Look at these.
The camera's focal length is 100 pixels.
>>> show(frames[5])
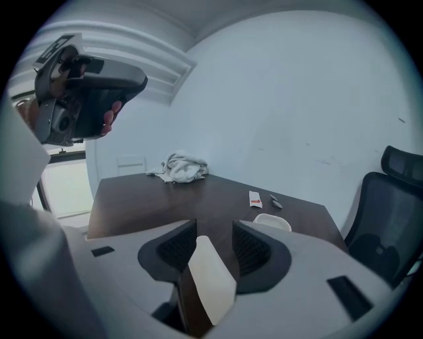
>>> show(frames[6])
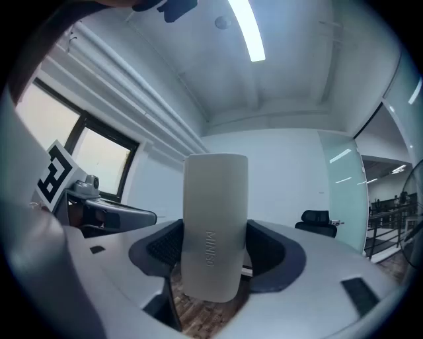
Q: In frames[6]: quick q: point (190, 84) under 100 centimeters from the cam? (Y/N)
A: N
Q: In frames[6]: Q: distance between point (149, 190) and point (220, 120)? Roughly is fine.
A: 235 centimeters
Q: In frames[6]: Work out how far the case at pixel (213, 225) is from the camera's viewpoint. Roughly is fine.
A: 8 centimeters
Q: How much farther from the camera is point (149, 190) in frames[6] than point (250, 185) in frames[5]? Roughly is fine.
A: 72 centimeters
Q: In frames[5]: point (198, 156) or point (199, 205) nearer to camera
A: Point (199, 205)
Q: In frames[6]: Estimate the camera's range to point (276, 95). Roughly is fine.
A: 188 centimeters
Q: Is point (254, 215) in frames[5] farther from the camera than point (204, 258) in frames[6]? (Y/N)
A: Y
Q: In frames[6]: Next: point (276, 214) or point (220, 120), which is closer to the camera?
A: Point (276, 214)
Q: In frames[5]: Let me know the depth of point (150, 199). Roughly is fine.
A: 40 centimeters
